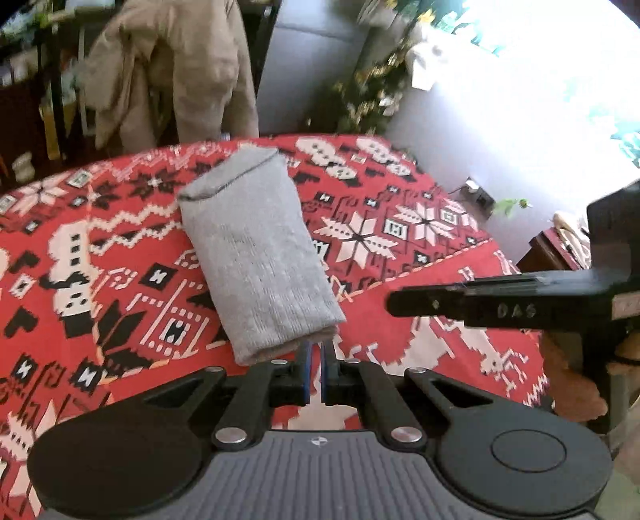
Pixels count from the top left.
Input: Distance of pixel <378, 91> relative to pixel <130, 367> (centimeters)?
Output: It comes to 137.2cm.
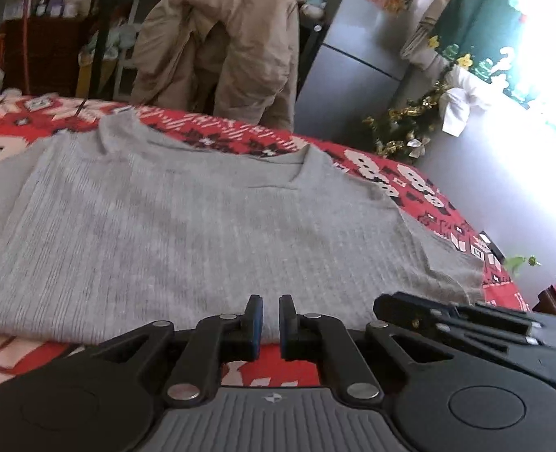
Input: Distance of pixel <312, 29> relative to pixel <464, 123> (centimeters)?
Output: It comes to 77.7cm.
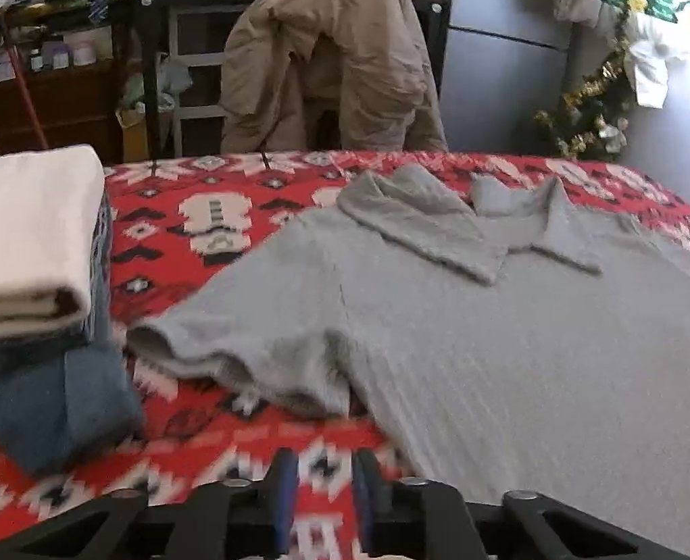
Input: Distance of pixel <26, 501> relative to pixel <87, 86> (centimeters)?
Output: It comes to 160.8cm.
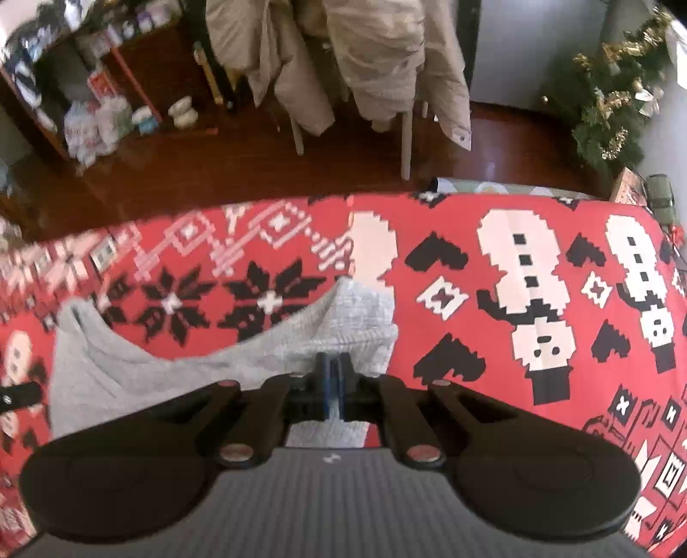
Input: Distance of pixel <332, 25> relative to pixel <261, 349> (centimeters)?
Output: It comes to 58.5cm.
